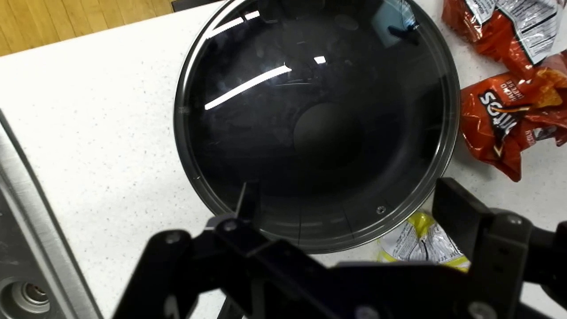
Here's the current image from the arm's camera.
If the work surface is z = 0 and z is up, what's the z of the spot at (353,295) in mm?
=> 312
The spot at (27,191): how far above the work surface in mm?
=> 0
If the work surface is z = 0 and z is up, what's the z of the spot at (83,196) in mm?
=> 0
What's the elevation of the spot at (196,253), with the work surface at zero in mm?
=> 281
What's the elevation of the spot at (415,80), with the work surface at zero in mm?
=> 21
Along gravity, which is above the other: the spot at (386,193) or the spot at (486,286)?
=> spot at (486,286)
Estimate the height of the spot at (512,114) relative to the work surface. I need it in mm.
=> 46
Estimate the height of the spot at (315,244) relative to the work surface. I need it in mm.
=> 56
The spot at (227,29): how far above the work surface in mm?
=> 49
